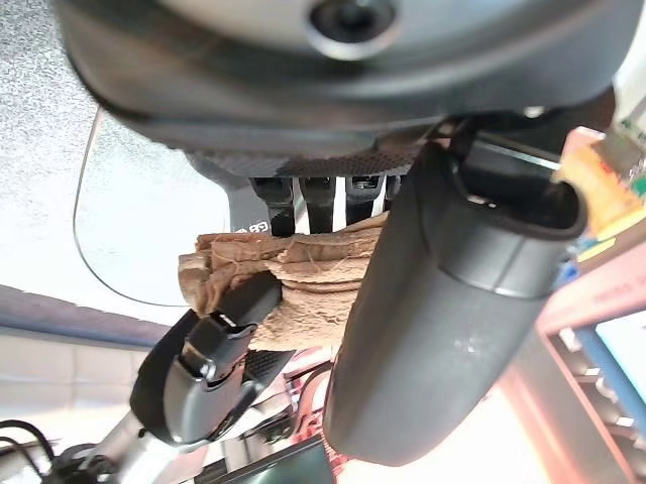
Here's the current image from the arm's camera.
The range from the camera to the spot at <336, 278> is 0.178 m.
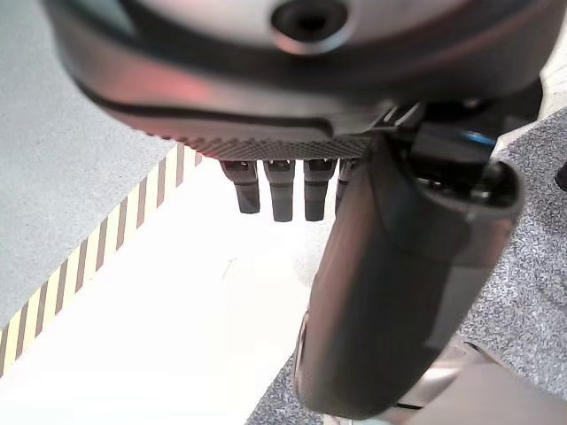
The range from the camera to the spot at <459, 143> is 0.055 m.
